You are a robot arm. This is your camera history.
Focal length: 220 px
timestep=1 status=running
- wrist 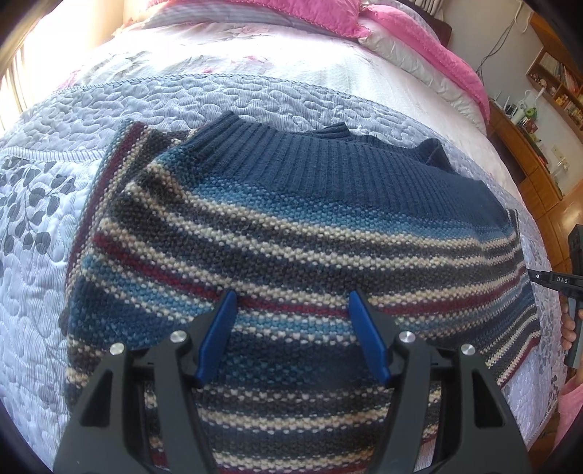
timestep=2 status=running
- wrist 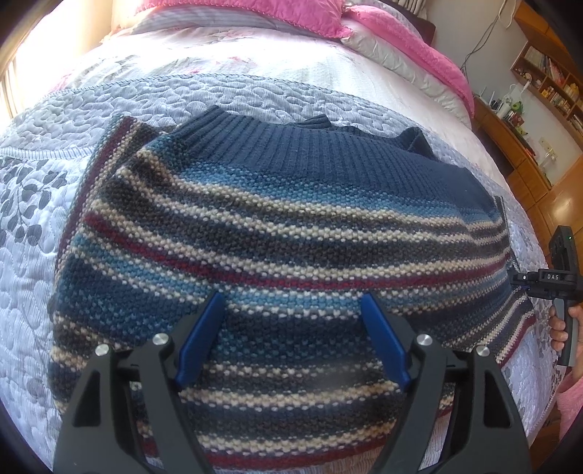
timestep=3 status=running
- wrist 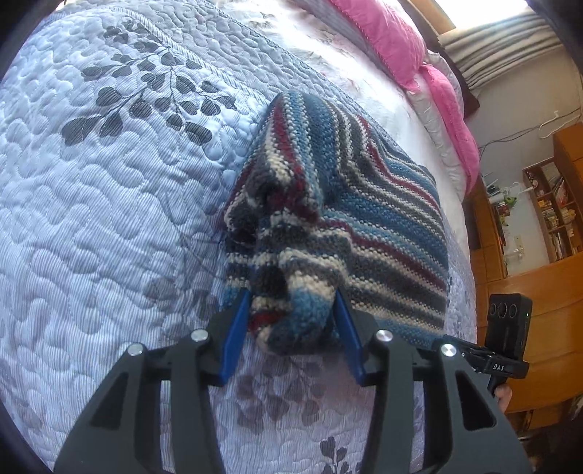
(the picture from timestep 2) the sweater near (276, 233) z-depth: 5.1 inches
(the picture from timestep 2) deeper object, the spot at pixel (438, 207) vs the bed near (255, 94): The bed near (255, 94)
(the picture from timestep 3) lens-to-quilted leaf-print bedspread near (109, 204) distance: 4.2 inches
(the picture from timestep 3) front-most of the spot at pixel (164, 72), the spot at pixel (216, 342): The spot at pixel (216, 342)
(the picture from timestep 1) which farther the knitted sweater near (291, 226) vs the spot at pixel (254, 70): The spot at pixel (254, 70)
